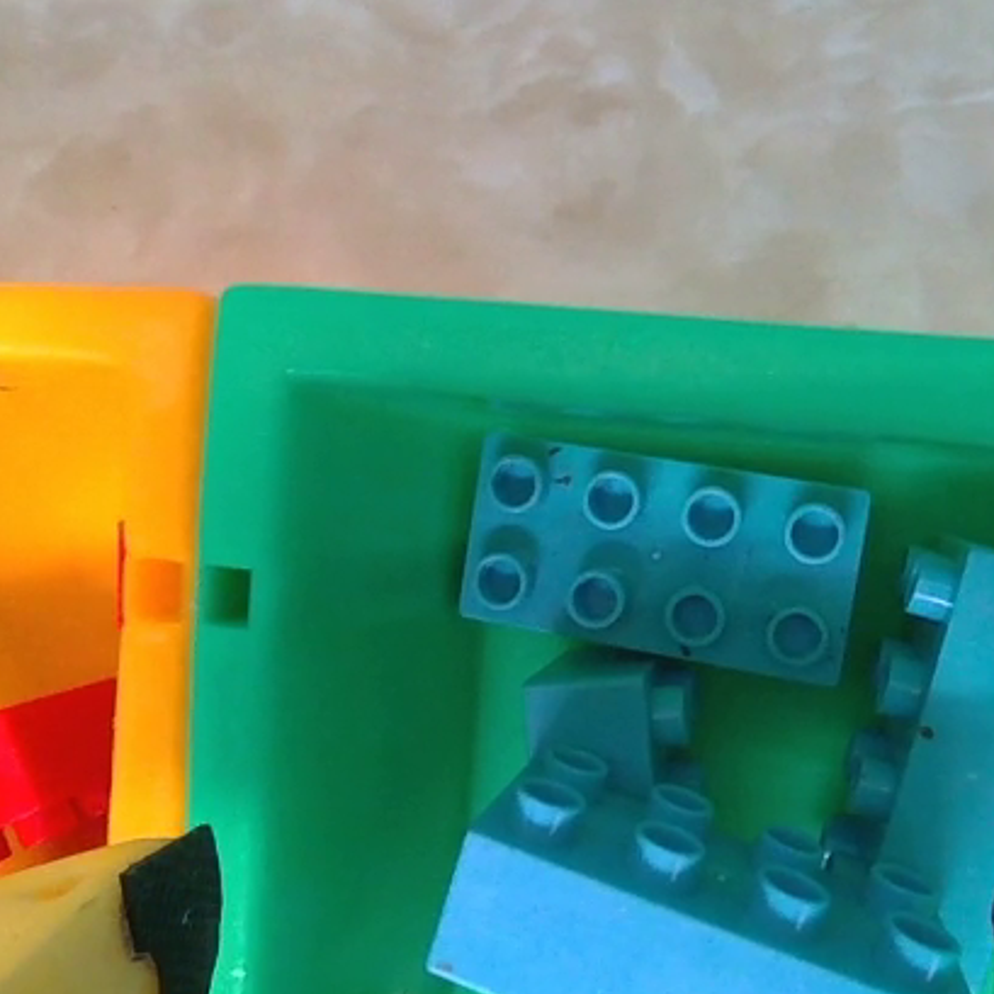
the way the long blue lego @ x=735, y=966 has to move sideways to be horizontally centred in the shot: left.
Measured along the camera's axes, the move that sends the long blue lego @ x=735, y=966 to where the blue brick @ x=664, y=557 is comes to 0.5 cm left, 4.6 cm up and 4.3 cm forward.
